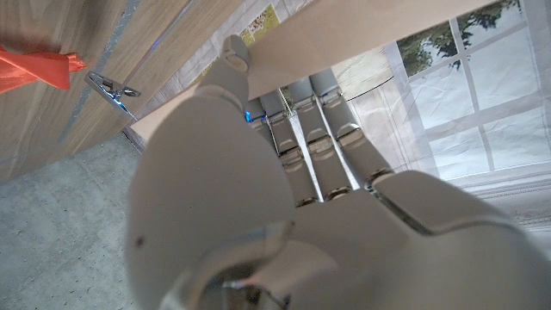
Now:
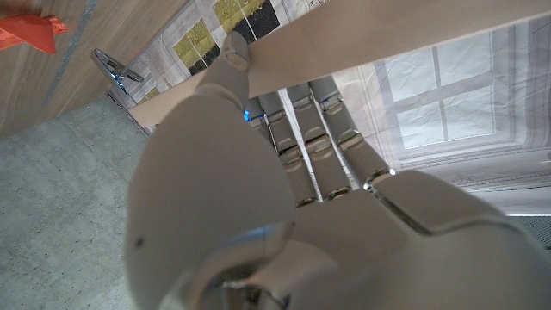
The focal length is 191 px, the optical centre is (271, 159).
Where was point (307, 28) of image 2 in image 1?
moved
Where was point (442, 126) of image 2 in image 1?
[486, 154]
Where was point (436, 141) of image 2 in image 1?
[479, 171]
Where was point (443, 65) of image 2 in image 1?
[480, 88]
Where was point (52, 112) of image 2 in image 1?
[66, 150]
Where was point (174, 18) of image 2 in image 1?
[191, 58]
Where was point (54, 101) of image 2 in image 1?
[69, 139]
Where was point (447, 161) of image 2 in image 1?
[495, 194]
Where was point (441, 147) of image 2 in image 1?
[486, 178]
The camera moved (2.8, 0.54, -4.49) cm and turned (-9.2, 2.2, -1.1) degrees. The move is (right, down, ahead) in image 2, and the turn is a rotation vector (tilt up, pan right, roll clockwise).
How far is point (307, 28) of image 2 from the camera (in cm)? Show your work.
In image 1: it moved, so can't triangulate
Depth by eye ≈ 9.3 cm
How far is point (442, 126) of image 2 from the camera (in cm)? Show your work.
In image 1: (486, 154)
Lens distortion: small
Corrected for the turn = (486, 154) rotated by (9.2, -2.2, 1.1) degrees = (473, 128)
Parallax in x = 473 − 442 = 31 px
Pixels from centre = 473 − 271 = 202 px
Depth = (focal length × move right − pixels from centre × move ahead) / parallax = (191 × 2.8 − 202 × (-4.49)) / 31 = (534.8 − (-906.98)) / 31 = 1441.78 / 31 = 46.5 cm
